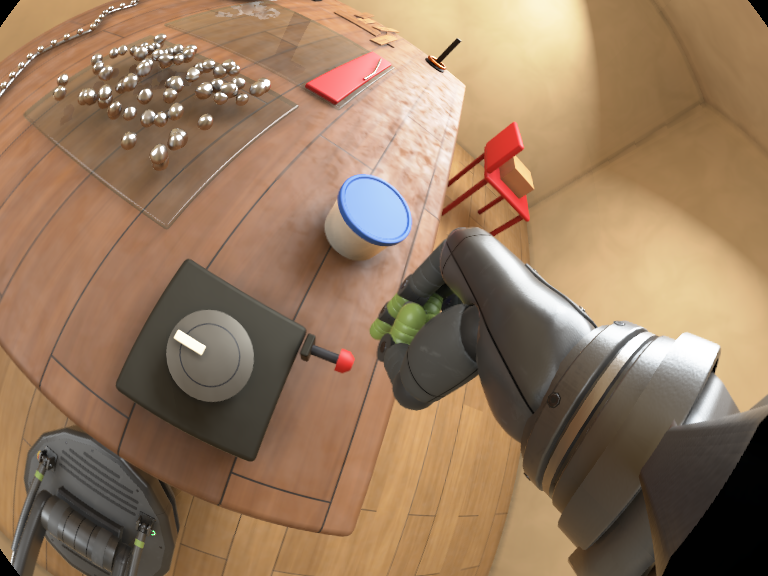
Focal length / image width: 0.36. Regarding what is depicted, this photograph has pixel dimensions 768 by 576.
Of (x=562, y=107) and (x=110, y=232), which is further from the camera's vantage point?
(x=562, y=107)

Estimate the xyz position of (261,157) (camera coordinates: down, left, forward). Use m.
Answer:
(-0.196, 0.184, 0.360)

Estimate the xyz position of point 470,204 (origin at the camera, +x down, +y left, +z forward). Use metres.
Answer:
(-0.676, -0.700, 2.124)

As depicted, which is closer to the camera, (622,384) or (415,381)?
(622,384)

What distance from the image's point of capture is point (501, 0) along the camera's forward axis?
1.19 metres

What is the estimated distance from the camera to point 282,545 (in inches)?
26.86

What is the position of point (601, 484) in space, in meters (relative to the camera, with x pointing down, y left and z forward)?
(0.038, -0.042, 0.033)

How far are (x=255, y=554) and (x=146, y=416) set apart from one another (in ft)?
3.22

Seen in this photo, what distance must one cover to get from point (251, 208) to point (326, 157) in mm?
172

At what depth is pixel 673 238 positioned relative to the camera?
115.8 centimetres

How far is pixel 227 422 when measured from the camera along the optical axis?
18.9cm

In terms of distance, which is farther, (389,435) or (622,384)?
(389,435)

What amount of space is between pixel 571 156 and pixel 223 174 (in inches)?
116.78

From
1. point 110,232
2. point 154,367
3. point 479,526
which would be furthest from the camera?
point 479,526

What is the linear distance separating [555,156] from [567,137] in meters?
0.25

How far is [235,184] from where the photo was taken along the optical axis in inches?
12.78

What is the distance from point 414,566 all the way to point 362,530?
0.42 meters

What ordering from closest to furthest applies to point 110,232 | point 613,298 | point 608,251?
point 110,232 < point 613,298 < point 608,251

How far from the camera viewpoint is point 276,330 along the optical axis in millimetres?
242

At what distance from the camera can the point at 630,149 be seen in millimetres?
1708

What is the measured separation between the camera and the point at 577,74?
1461 mm

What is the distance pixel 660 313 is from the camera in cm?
111.3

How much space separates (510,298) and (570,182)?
3164mm
